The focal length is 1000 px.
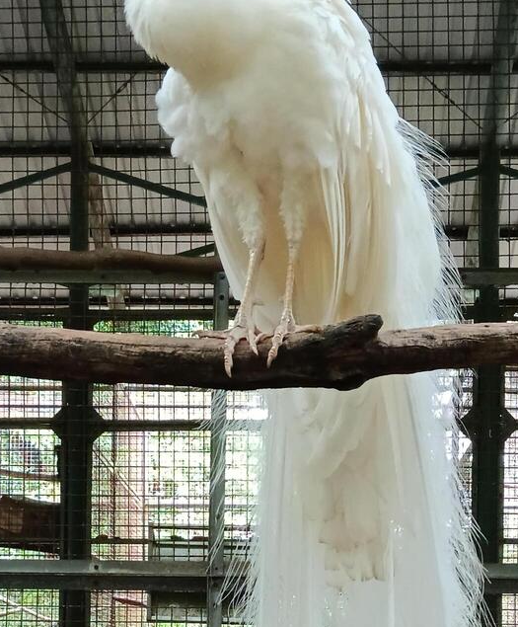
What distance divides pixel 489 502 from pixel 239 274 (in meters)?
2.76

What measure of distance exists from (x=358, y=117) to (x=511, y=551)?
4.77 m

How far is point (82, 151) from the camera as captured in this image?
21.5 ft

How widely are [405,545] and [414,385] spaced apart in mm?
492

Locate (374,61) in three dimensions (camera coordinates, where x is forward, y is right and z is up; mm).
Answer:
(3246, 380, 828)

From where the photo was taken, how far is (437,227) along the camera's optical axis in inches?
142

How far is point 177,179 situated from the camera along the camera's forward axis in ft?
23.9

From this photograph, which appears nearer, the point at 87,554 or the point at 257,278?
the point at 257,278

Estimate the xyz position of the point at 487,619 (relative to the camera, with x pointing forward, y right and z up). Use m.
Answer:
(3.63, 0.82, -1.09)

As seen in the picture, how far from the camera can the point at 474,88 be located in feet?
21.8

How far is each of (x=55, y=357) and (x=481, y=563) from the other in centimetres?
176

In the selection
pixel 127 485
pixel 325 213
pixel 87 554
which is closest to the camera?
pixel 325 213

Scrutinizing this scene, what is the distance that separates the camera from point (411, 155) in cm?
348

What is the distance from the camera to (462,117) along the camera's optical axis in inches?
269

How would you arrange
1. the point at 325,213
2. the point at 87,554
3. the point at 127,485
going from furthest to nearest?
1. the point at 127,485
2. the point at 87,554
3. the point at 325,213

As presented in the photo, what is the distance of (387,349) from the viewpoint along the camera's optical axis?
2250mm

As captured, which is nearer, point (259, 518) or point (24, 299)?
point (259, 518)

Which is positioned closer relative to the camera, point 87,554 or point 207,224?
point 87,554

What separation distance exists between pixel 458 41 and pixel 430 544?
4.41m

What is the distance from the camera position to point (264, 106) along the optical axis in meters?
2.88

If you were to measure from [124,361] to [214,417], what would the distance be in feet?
4.63

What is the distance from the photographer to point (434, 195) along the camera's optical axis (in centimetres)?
374

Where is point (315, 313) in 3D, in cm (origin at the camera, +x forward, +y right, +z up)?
(337, 19, 0)
